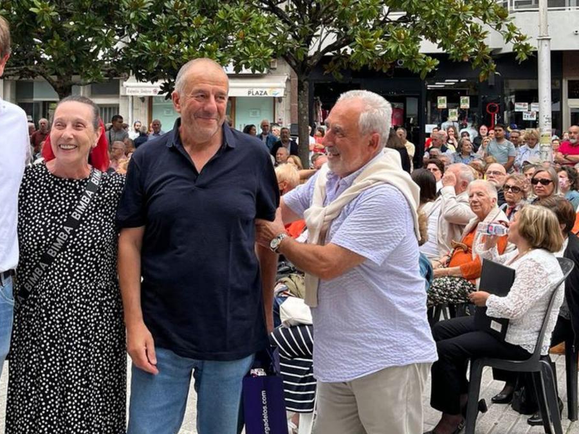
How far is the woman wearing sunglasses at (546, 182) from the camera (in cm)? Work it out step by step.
Opposite edges: (544, 166), (544, 199)
Real span ≈ 26.9 cm
Span in the image = 199 - 166 = 33 px
Focal length ≈ 820 px
Depth = focal length · real span / span in the image = 820 · 26.9 / 33 = 668.4 cm
